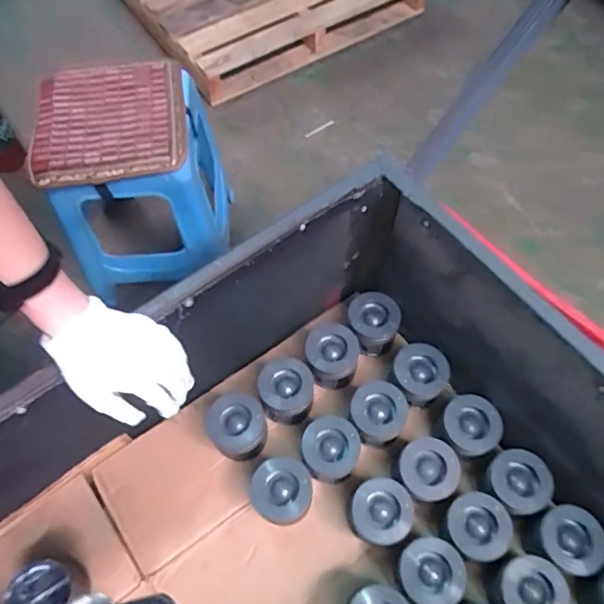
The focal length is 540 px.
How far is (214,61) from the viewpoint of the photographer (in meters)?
1.504

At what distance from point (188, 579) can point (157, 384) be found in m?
0.345

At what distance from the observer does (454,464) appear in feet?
2.505

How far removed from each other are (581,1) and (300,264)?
1340mm

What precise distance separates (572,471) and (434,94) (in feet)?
4.219

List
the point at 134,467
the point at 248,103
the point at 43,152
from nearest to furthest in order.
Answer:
the point at 134,467, the point at 43,152, the point at 248,103

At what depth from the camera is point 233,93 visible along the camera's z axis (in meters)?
1.614

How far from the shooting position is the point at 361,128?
62.12 inches

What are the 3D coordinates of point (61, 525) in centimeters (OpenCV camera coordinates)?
(-35.1, 32.5, 78.2)

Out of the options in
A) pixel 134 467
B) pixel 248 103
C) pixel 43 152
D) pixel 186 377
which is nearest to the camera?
pixel 186 377

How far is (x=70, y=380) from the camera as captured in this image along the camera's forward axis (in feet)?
1.827

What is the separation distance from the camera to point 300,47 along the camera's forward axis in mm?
1672

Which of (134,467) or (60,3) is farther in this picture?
(60,3)

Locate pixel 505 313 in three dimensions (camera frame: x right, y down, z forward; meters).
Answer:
(0.246, 0.014, 0.647)

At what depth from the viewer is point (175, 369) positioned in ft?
1.988

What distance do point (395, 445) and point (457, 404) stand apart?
12.2cm

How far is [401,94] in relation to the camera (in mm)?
1667

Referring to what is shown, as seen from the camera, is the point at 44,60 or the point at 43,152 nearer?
the point at 43,152

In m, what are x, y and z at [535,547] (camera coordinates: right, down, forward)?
(0.323, 0.340, 0.743)

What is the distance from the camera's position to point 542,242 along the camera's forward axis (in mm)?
1450

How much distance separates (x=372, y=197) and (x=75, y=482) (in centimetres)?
60.6

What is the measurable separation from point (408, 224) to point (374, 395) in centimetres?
26.1

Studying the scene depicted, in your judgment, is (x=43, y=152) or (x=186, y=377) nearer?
(x=186, y=377)
